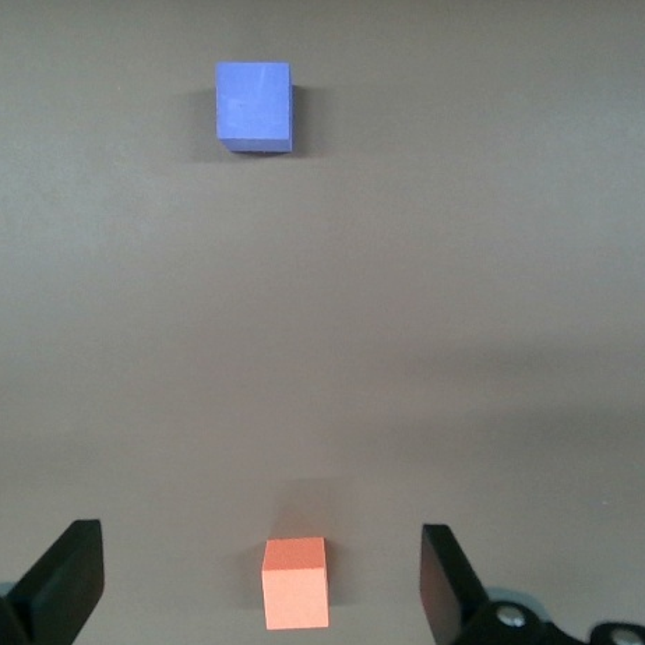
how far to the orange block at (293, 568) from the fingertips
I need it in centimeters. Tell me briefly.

roughly 38.7 cm

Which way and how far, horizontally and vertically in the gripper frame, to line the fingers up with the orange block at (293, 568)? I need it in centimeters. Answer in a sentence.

In gripper coordinates, pointing the fingers straight at the orange block at (293, 568) calls for a shift of 0.6 cm to the right and 20.2 cm down.

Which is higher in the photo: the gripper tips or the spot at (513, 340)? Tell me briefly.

In the photo, the spot at (513, 340) appears higher than the gripper tips.

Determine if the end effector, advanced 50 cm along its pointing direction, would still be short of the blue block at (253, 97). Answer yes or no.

No.

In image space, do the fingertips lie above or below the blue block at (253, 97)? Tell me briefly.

In the picture, the fingertips are below the blue block at (253, 97).

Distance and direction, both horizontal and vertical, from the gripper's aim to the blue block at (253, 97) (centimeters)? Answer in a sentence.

Adjust 2.6 cm to the left and 22.2 cm up.

